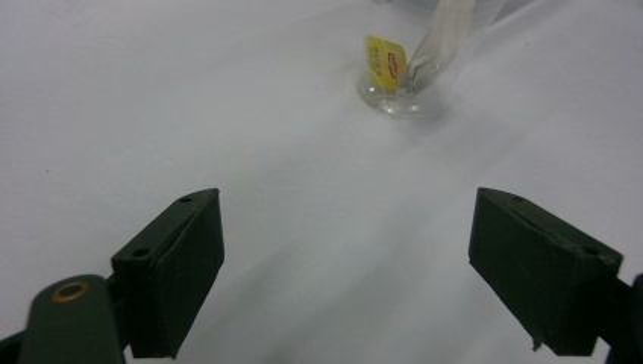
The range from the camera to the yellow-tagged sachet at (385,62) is 6 inches.
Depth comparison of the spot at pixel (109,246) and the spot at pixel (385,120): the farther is the spot at pixel (385,120).
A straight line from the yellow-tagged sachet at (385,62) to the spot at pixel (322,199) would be 3 inches long.
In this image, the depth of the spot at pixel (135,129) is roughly 6 inches.
